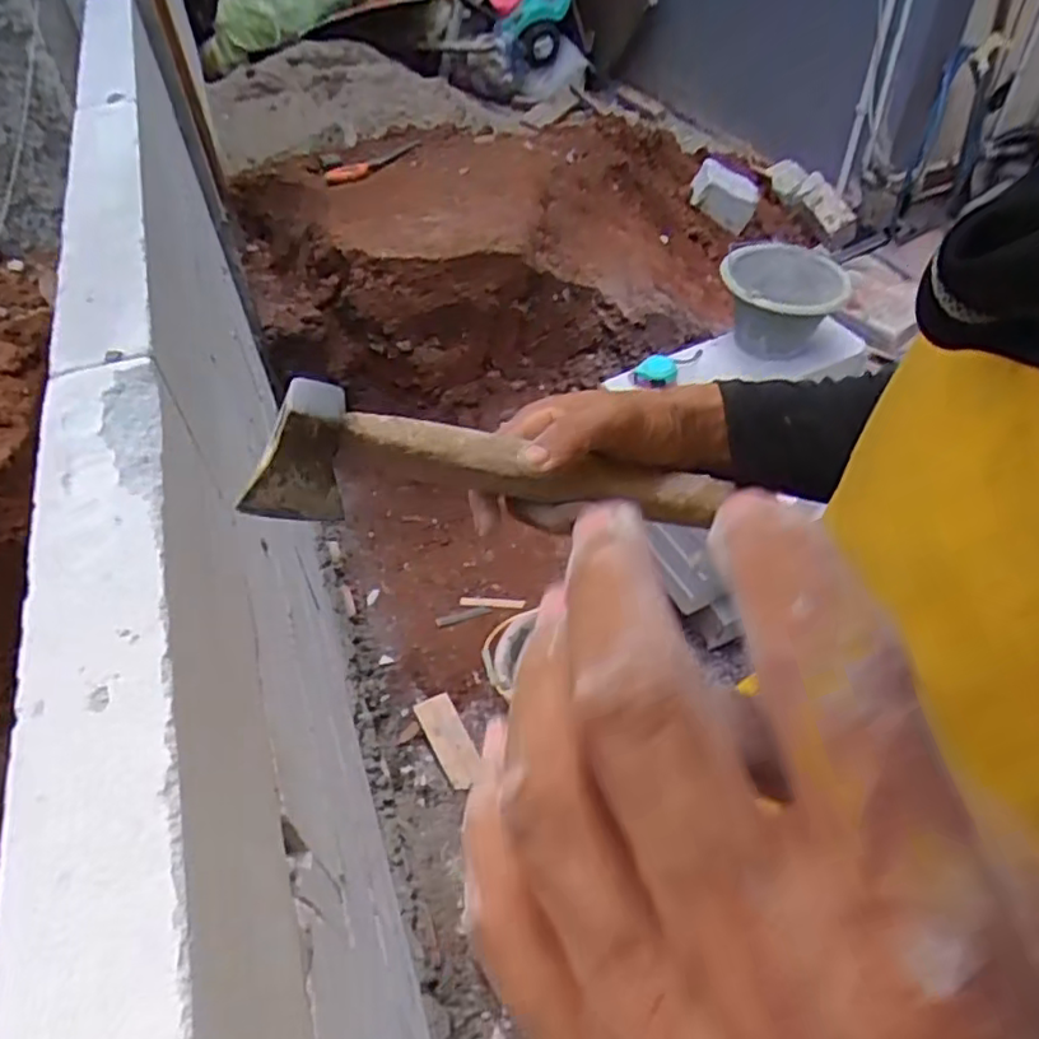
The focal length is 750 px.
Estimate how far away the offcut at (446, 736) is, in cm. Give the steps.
Edges: (425, 699), (470, 789)
Physical size ≈ 20.2 cm
Apparent size = √((470 - 425)² + (789 - 699)²) = 101 px
Distance = focal length × physical size / apparent size = 750 × 20.2 / 101 = 150.0 cm
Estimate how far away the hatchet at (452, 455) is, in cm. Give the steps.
Edges: (276, 421), (709, 528)
Physical size ≈ 24.9 cm
Apparent size = √((709 - 276)² + (528 - 421)²) = 446 px
Distance = focal length × physical size / apparent size = 750 × 24.9 / 446 = 41.9 cm
